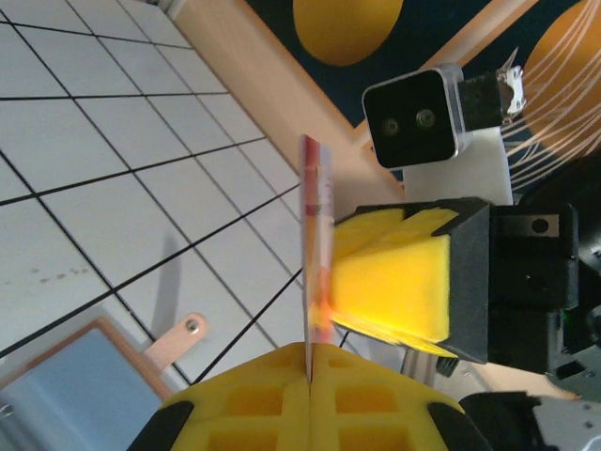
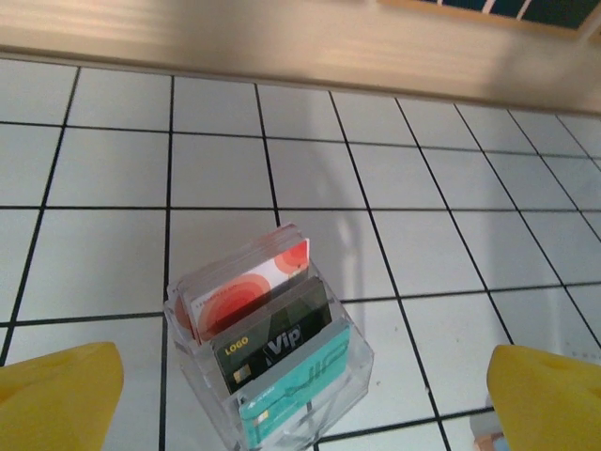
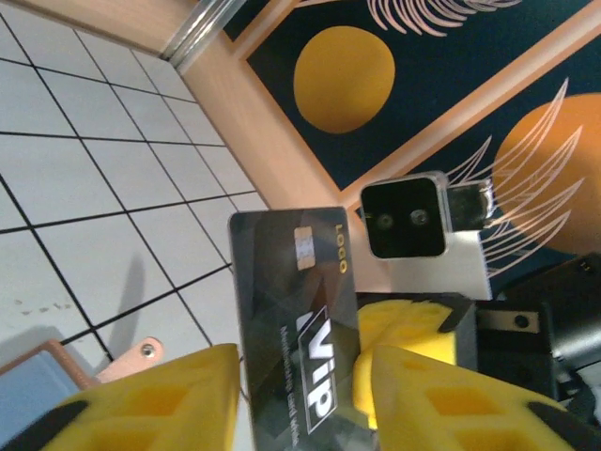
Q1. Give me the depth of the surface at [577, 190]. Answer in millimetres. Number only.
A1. 535

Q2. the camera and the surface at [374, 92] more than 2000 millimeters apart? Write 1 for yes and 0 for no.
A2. 0

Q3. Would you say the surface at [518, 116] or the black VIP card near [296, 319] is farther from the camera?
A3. surface at [518, 116]

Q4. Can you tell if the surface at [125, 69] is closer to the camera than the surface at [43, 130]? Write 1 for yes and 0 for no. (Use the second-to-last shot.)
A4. 0

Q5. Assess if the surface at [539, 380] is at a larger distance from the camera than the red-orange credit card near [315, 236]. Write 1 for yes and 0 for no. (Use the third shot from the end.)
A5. 1

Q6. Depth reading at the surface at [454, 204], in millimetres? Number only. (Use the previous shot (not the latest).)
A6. 425

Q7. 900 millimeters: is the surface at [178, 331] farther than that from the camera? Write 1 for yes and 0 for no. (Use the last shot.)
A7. 0

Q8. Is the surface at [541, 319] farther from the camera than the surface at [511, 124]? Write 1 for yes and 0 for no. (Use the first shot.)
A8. 0

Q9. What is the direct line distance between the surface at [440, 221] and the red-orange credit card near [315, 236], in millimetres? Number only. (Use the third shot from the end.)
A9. 56

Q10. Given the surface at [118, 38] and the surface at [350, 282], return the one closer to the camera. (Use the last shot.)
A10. surface at [350, 282]

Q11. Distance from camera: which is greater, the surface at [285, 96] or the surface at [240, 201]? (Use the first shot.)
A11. surface at [285, 96]

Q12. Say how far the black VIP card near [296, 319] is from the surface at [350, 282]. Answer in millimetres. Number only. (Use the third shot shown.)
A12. 28

